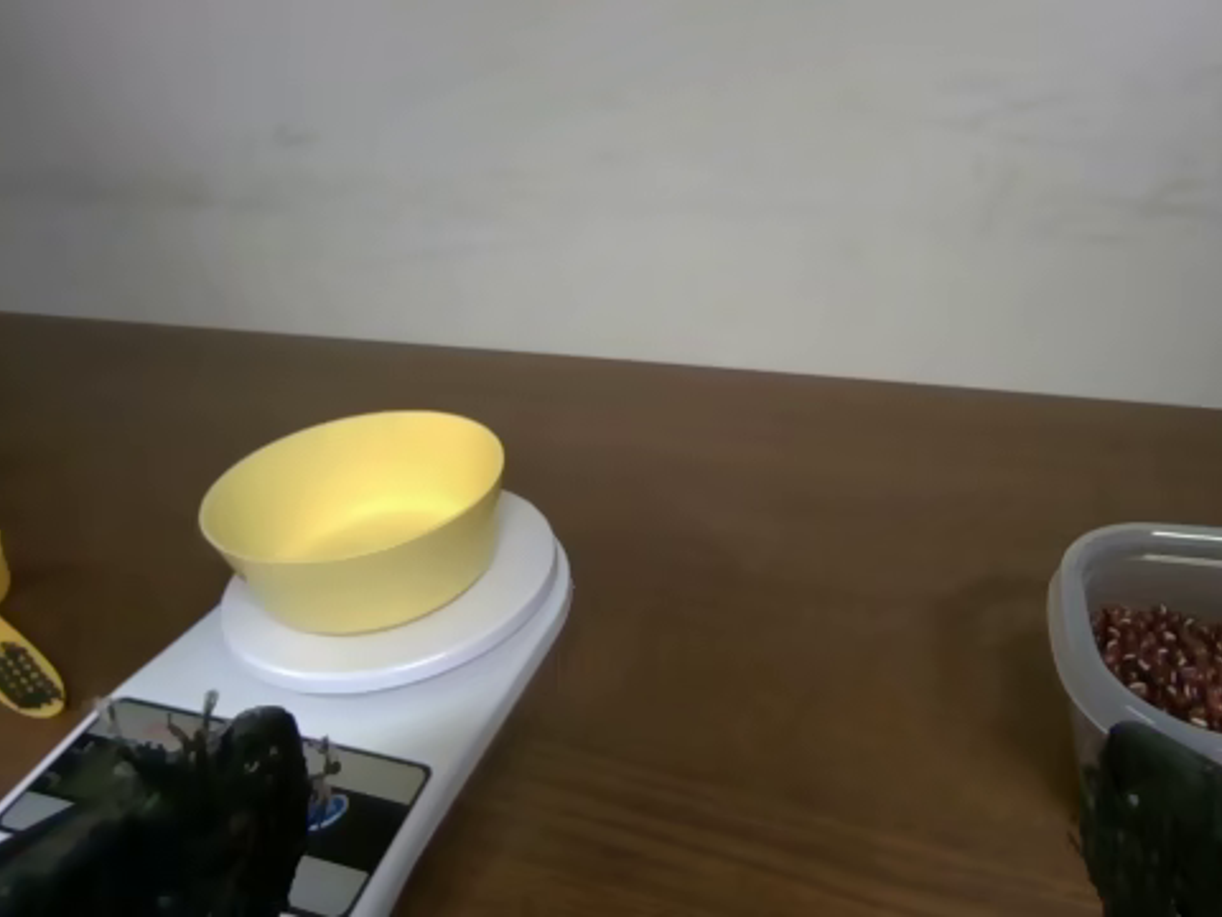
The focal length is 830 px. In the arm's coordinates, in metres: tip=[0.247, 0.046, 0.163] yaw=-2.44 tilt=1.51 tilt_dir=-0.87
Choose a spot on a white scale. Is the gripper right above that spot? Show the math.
White scale: pixel (383, 689)
Spot straight below the gripper: below the image
Offset right in the image ≈ -0.130 m
Offset up in the image ≈ 0.168 m
Image right, in the arm's axes = (cos(yaw), sin(yaw)) = (cos(-2.44), sin(-2.44)) = (-0.764, -0.645)
Image up, in the arm's axes = (-sin(yaw), cos(yaw)) = (0.645, -0.764)
Move = offset right · image right + offset up · image up = -0.130 · (-0.764, -0.645) + 0.168 · (0.645, -0.764) = (0.208, -0.045) m
New position = tip + move = (0.247, 0.046) + (0.208, -0.045) = (0.455, 0.001) m
Distance to move = √(0.208² + (-0.045)²) = 0.213 m
Lined up (within 0.02 m)? 0.213 ≥ 0.02, so no
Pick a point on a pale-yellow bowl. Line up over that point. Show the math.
Pale-yellow bowl: pixel (347, 518)
Spot straight below the gripper: below the image
Offset right in the image ≈ -0.177 m
Offset up in the image ≈ 0.260 m
Image right, in the arm's axes = (cos(yaw), sin(yaw)) = (cos(-2.44), sin(-2.44)) = (-0.764, -0.645)
Image up, in the arm's axes = (-sin(yaw), cos(yaw)) = (0.645, -0.764)
Move = offset right · image right + offset up · image up = -0.177 · (-0.764, -0.645) + 0.260 · (0.645, -0.764) = (0.303, -0.084) m
New position = tip + move = (0.247, 0.046) + (0.303, -0.084) = (0.550, -0.038) m
Distance to move = √(0.303² + (-0.084)²) = 0.314 m
Lined up before the move (within 0.02 m)? 0.314 ≥ 0.02, so no
